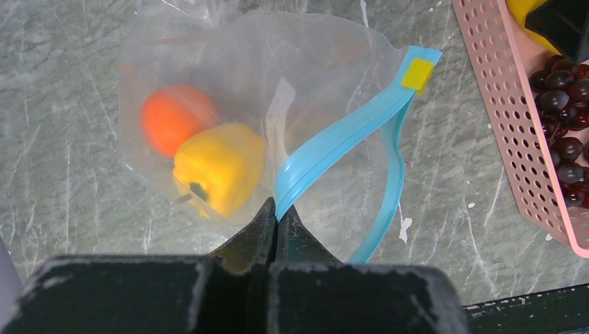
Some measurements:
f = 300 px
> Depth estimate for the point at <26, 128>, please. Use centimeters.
35.5 cm
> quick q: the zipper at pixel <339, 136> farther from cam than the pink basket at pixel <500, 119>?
no
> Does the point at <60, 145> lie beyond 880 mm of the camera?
no
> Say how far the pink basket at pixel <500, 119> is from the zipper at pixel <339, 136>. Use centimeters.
27.6 cm
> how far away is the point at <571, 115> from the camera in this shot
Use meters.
0.287 m
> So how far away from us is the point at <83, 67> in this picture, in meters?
0.339 m
